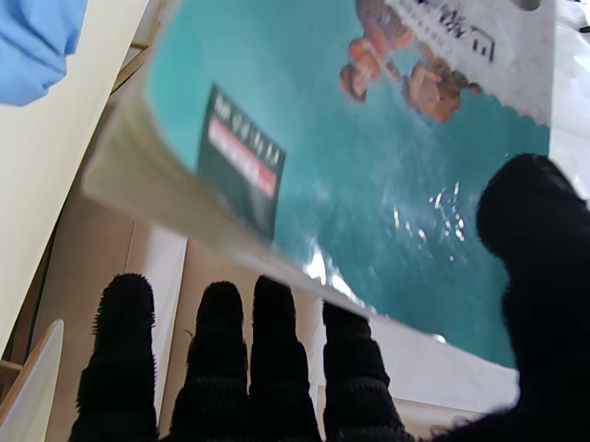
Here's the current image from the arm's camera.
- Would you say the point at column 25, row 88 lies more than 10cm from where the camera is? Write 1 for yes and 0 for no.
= 1
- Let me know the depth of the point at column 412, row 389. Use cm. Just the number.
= 45.8
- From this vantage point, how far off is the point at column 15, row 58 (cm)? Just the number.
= 21.6
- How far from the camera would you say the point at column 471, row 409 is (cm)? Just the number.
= 46.4
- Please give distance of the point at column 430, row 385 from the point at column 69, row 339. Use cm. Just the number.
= 48.1
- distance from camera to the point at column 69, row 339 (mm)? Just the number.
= 425
